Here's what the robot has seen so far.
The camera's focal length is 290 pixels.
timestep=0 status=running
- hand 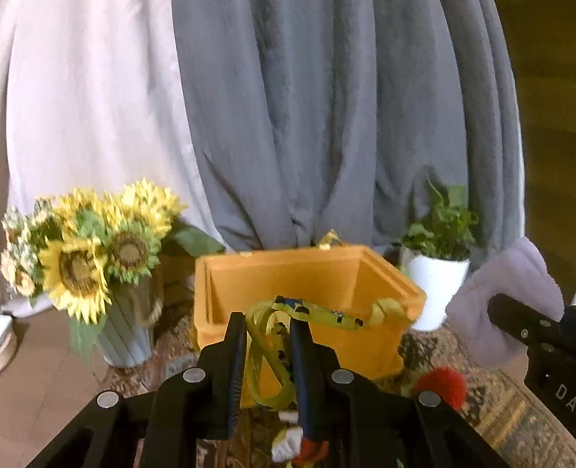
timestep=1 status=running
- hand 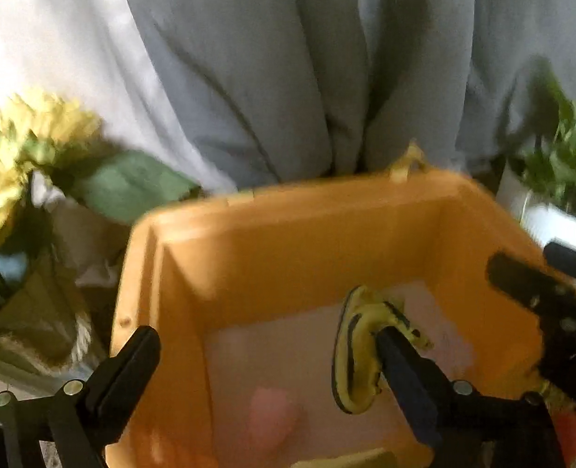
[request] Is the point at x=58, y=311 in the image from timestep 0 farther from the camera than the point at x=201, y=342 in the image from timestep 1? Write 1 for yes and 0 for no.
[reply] 1
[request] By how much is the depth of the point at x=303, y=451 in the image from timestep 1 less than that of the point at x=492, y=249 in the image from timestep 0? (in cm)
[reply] 29.7 centimetres
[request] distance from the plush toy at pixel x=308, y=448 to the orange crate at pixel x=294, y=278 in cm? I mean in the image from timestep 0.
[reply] About 29.2 centimetres
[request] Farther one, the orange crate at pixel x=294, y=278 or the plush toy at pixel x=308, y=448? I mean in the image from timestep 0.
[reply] The orange crate
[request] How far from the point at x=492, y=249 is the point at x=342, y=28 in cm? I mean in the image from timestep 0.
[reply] About 50.8 centimetres
